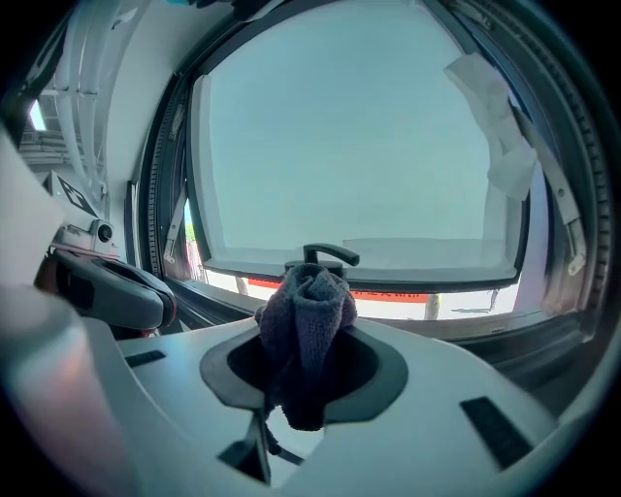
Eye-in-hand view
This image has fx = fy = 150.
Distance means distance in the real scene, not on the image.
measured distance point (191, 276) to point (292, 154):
0.501 m
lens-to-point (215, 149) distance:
0.352 m
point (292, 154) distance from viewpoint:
0.271 m
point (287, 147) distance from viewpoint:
0.271 m
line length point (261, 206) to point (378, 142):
0.276 m
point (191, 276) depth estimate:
0.424 m
